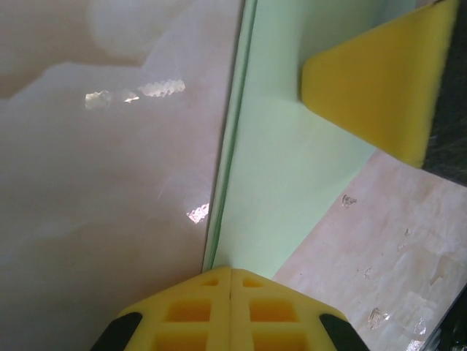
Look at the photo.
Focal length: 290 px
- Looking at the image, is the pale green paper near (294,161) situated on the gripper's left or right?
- Looks like right.
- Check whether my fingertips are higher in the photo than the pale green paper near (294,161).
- Nope.
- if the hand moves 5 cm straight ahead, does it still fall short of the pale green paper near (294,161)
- Nope
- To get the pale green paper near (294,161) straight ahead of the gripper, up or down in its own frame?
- Move the gripper up.
